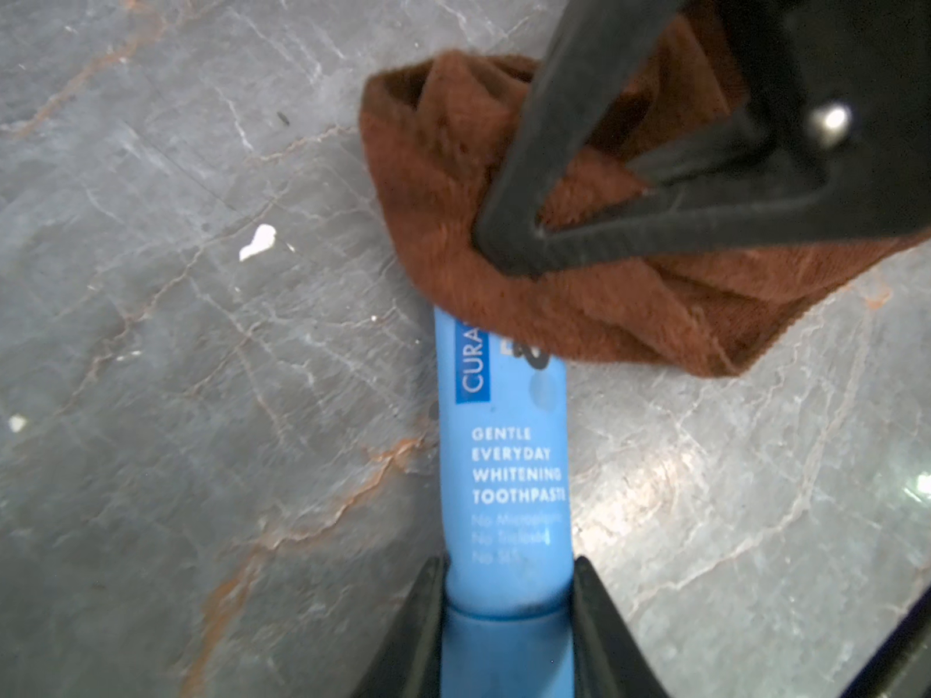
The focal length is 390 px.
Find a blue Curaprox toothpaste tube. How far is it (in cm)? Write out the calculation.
Location: (503, 384)
Endpoints: (441, 504), (569, 502)
Size in the image = sqrt((569 - 441)^2 + (504 - 502)^2) = 128 px
Actual size ≈ 2.8 cm
Depth = focal length * actual size / size in the image = 390 * 2.8 / 128 = 8.5 cm
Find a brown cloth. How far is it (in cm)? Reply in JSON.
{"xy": [456, 103], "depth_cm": 8.0}
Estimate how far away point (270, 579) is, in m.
0.093
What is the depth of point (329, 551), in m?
0.096
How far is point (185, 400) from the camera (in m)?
0.097
